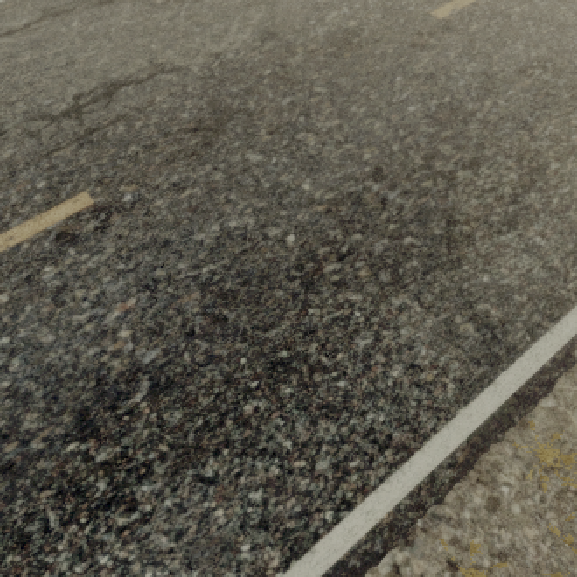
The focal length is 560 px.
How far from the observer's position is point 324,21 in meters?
7.13

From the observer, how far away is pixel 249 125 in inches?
236

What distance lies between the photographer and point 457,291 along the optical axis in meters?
5.48

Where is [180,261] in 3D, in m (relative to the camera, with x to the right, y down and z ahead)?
(-1.00, -0.25, 5.01)

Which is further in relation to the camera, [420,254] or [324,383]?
[420,254]

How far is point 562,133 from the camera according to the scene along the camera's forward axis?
267 inches

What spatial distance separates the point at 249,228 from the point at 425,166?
2.08 meters

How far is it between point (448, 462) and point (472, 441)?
30cm

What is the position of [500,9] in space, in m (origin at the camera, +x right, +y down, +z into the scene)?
(2.72, -3.70, 7.80)

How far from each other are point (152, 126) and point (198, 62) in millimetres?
1202

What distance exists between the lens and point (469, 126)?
656 cm

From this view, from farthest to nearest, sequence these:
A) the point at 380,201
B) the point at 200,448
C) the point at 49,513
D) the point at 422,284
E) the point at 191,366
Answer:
1. the point at 380,201
2. the point at 422,284
3. the point at 191,366
4. the point at 200,448
5. the point at 49,513

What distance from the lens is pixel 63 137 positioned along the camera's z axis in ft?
18.0

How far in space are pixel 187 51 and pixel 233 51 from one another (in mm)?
548

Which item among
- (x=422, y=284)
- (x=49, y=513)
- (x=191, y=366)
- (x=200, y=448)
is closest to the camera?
(x=49, y=513)

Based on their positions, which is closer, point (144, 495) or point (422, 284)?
point (144, 495)

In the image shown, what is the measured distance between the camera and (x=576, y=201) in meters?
6.31

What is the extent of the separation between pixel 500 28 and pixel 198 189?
4.77 m

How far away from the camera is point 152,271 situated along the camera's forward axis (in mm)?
4900

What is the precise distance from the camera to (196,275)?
4971mm

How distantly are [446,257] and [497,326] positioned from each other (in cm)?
75

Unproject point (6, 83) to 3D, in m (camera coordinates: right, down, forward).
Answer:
(-3.19, -2.33, 5.77)
